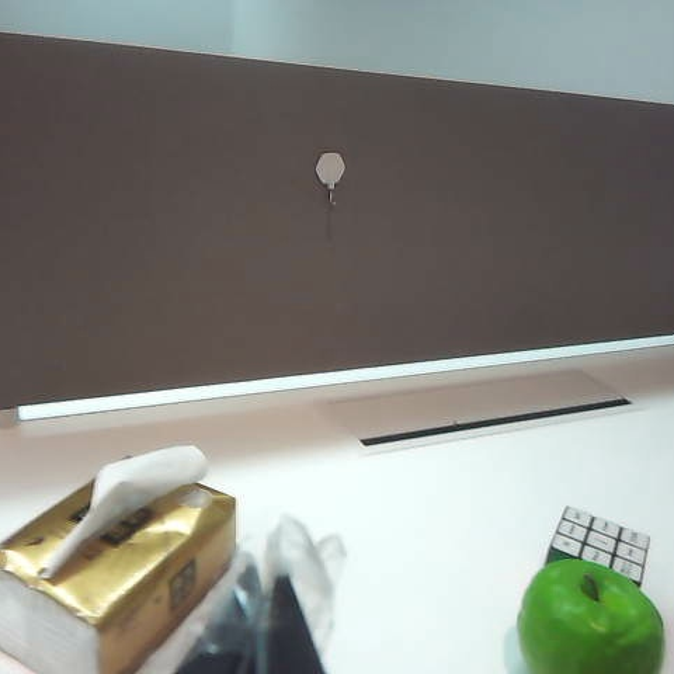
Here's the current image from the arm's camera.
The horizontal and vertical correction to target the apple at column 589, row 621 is 15.3 centimeters to the right and 22.8 centimeters down.
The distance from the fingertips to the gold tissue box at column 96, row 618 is 28.5 centimeters.
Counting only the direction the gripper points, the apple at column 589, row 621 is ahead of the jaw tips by 17.0 centimeters.
